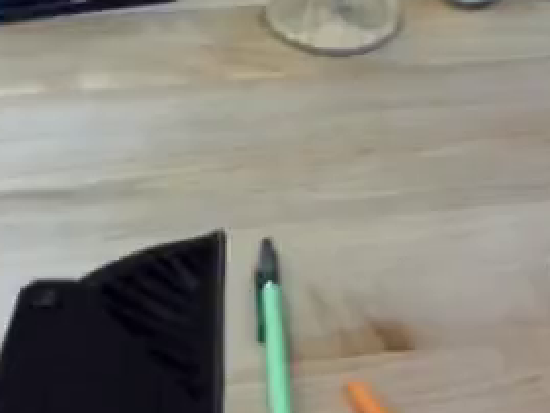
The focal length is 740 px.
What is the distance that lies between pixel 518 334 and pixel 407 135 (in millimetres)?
154

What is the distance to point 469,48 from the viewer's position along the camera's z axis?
0.563 metres

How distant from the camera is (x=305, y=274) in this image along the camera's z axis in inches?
16.52

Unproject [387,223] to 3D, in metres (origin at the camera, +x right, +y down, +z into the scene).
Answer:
(0.066, 0.010, 0.447)

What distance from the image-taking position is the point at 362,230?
17.43 inches

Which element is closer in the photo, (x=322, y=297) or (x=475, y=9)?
(x=322, y=297)

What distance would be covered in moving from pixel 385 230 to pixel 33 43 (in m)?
0.300

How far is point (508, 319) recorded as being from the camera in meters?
0.407

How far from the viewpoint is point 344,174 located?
1.550 feet

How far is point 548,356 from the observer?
1.292ft

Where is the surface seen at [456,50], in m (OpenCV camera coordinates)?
(0.134, -0.116, 0.561)

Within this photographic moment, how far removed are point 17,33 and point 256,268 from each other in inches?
11.26

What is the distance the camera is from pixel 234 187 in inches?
18.12

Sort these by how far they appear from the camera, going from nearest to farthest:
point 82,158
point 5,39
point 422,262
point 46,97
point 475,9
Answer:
1. point 422,262
2. point 82,158
3. point 46,97
4. point 5,39
5. point 475,9

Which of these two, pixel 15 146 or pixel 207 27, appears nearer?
pixel 15 146

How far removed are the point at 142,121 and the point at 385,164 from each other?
16.3cm

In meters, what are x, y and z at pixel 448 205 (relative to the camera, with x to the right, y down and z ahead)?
(0.105, -0.001, 0.459)

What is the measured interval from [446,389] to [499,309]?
60 millimetres

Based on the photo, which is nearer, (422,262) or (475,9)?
(422,262)

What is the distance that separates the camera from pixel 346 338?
15.52 inches

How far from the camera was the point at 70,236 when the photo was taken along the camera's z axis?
1.406ft

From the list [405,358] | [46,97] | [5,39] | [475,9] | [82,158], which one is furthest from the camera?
[475,9]

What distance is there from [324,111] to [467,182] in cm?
10.6
